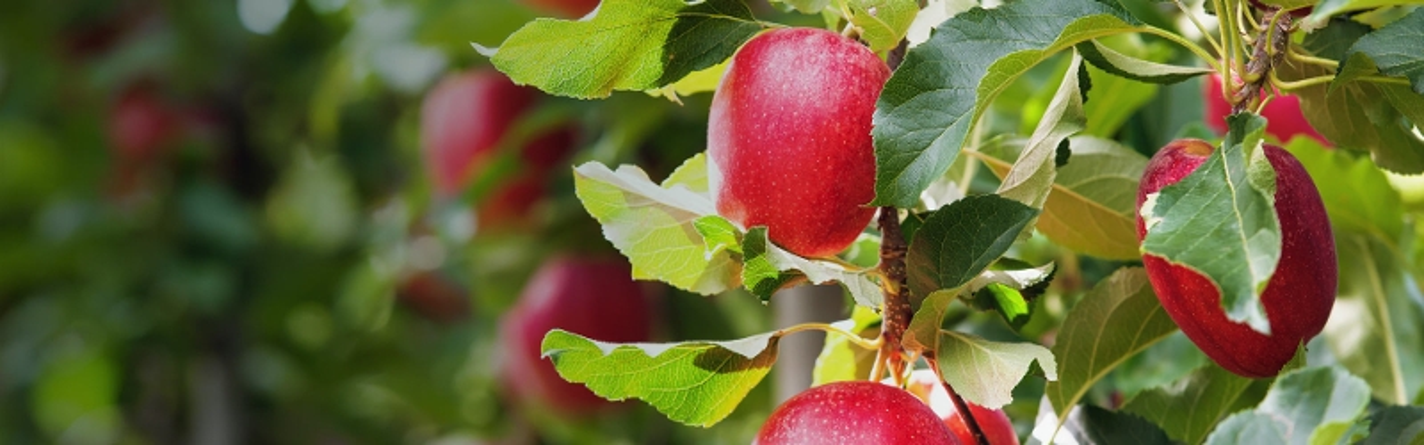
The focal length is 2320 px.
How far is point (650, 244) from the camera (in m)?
0.800
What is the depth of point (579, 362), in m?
0.740
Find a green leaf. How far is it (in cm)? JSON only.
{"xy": [666, 372], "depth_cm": 75.6}
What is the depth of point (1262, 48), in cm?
74.2
